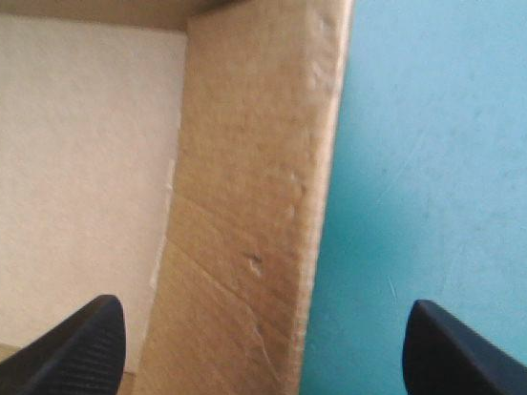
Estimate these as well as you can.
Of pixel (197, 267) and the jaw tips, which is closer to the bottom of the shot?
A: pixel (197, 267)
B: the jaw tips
B
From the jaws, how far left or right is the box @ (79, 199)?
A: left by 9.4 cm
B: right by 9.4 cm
A
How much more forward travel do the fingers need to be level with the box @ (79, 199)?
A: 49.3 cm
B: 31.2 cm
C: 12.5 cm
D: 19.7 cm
C
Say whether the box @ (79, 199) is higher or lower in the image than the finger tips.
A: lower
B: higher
B
